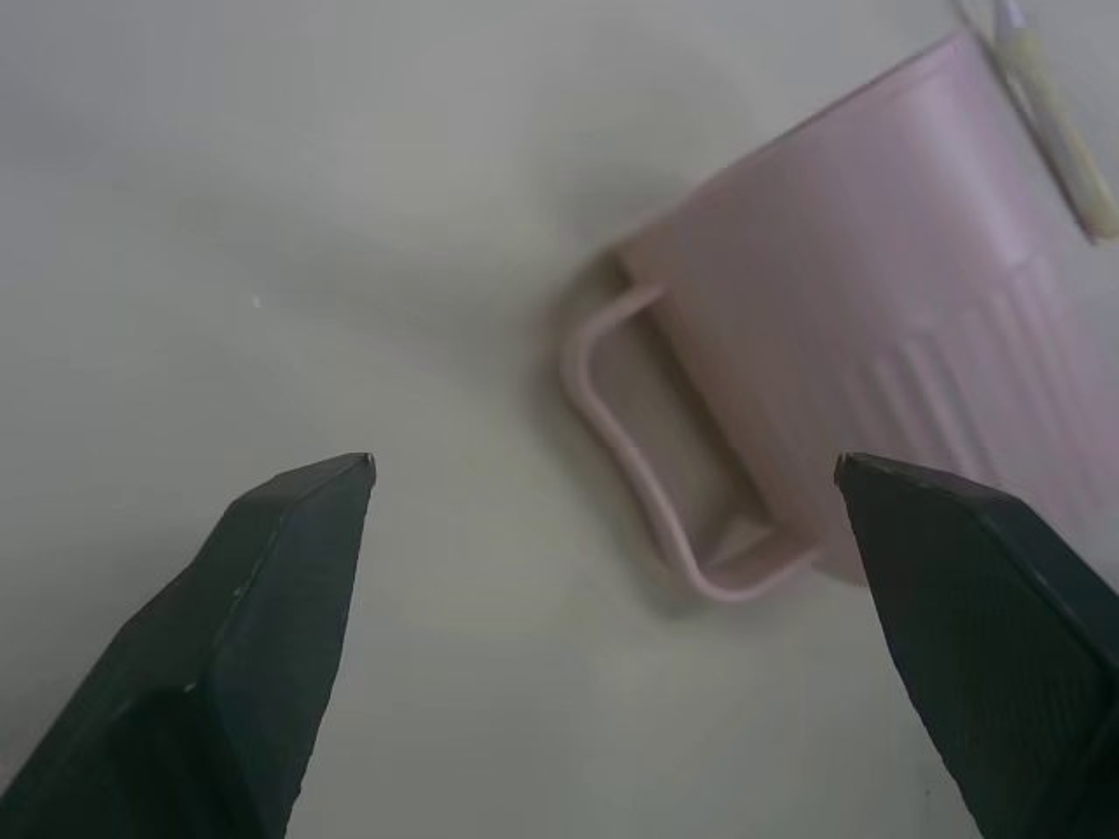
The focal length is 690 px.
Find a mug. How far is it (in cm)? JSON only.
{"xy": [852, 292], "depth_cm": 14.0}
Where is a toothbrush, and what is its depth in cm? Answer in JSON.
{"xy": [1016, 39], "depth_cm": 30.5}
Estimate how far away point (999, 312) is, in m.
0.14
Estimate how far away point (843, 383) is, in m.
0.15
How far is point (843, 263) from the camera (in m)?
0.14
